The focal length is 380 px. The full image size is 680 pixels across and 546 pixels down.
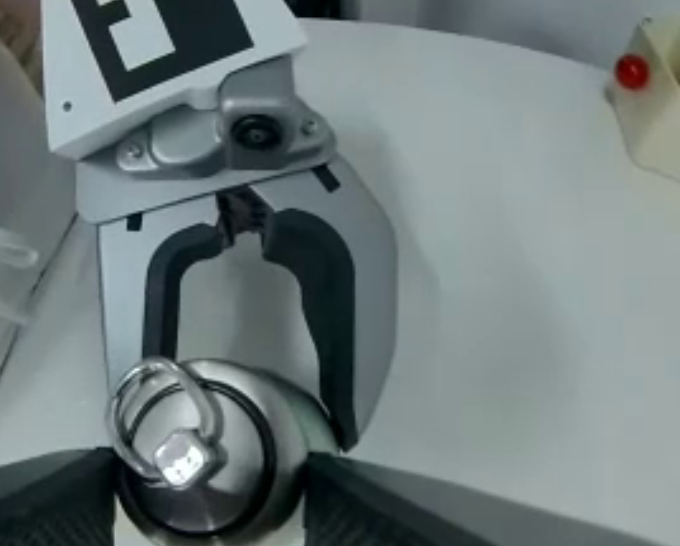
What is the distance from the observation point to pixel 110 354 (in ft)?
0.401

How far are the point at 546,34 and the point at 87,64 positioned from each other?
83.8cm

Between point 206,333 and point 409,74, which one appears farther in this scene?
point 409,74

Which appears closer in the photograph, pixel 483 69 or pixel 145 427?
pixel 145 427

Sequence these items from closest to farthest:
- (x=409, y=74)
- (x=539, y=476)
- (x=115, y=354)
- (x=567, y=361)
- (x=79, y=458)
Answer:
1. (x=79, y=458)
2. (x=115, y=354)
3. (x=539, y=476)
4. (x=567, y=361)
5. (x=409, y=74)

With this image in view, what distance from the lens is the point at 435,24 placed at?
991 millimetres

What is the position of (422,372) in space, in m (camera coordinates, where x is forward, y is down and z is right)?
(0.242, 0.060, 0.052)

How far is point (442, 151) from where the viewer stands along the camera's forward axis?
32.4 cm

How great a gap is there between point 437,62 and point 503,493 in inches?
14.84

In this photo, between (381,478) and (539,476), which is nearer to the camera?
(381,478)

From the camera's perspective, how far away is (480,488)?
0.213 metres

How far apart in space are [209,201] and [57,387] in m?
0.204

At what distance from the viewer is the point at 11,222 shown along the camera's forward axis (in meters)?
0.219

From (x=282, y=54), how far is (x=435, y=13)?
1.103 m

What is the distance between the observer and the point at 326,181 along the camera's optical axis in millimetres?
150

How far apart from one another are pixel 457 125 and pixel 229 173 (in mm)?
264

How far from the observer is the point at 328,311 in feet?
0.514

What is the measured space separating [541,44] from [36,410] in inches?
37.26

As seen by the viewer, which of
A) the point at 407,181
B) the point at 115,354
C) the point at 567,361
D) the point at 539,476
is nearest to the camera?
the point at 115,354

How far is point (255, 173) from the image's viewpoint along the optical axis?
14.1 cm

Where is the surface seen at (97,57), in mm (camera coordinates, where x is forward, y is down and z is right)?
(97, -72, -74)

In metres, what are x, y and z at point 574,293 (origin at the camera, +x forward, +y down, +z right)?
(0.270, 0.014, 0.167)

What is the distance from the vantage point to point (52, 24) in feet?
0.291
